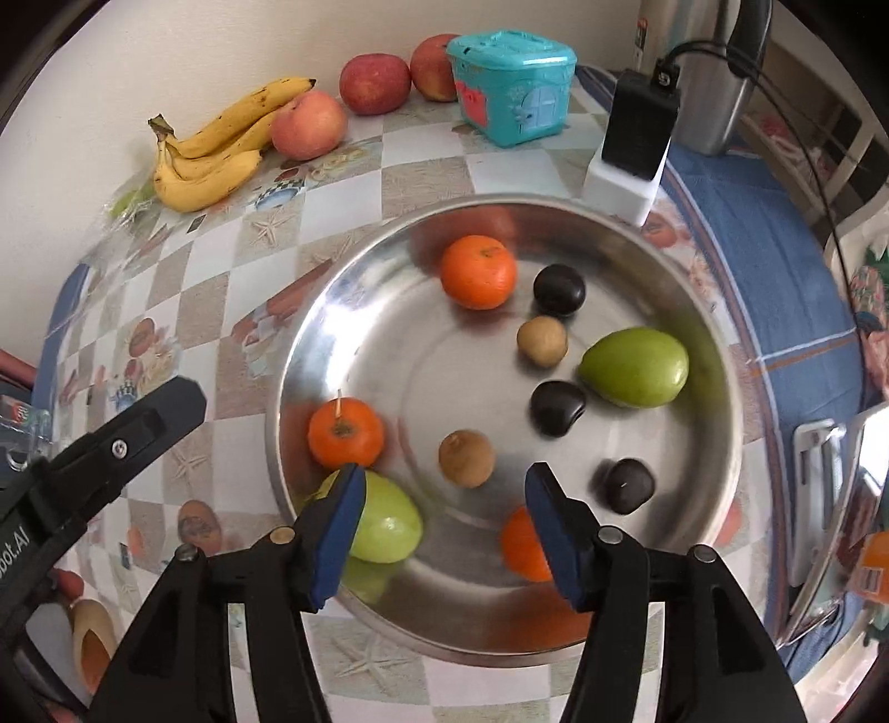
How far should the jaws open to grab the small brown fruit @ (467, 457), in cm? ~2.5 centimetres.
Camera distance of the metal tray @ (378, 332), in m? ~0.186 metres.
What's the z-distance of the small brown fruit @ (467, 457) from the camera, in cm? ~14.3 centimetres.
